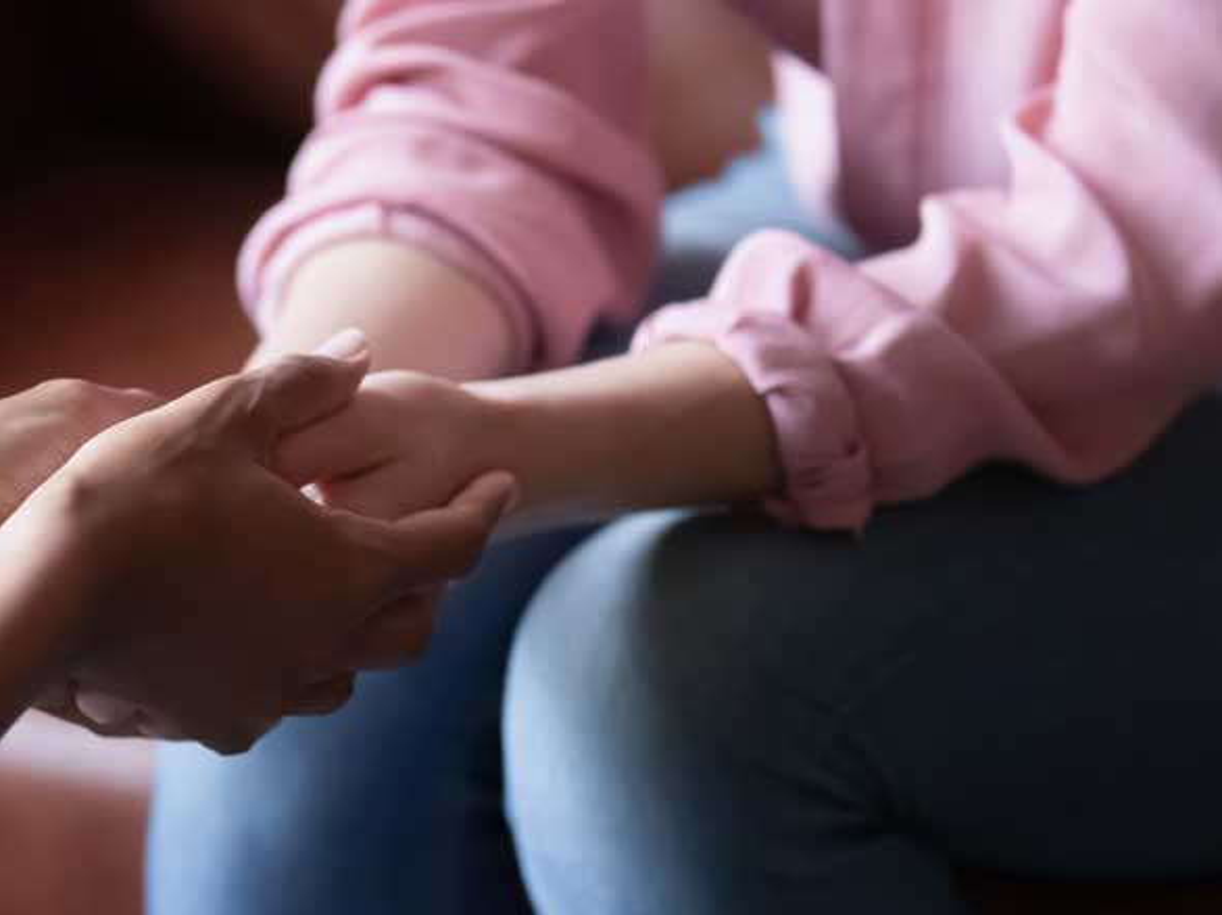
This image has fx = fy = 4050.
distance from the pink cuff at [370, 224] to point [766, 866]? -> 0.32 m.
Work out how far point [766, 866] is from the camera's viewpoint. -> 1.27 m.
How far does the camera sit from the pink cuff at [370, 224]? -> 1.47 m.
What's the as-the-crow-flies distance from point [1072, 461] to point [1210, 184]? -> 0.10 m.
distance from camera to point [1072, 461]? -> 1.31 m.
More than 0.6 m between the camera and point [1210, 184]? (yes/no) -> Yes.
